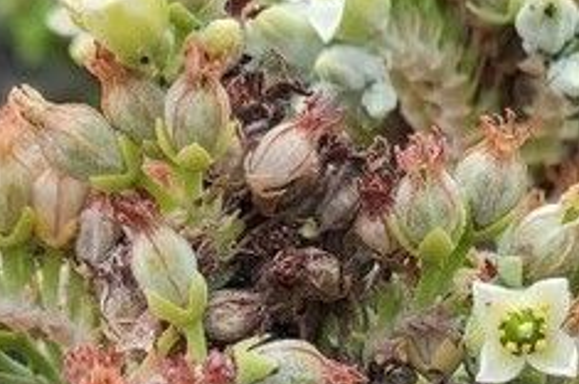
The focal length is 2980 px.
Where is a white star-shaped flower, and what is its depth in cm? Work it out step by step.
Pixel: (523, 331)
Endpoints: (469, 331), (572, 333)
Apparent span = sqrt((572 - 469)**2 + (333 - 331)**2) = 103 px
Physical span ~ 1.3 cm
Depth = focal length * physical span / apparent span = 2980 * 1.3 / 103 = 37.6 cm
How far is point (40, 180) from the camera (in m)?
0.373
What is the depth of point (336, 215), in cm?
37.5
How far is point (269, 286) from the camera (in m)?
0.371
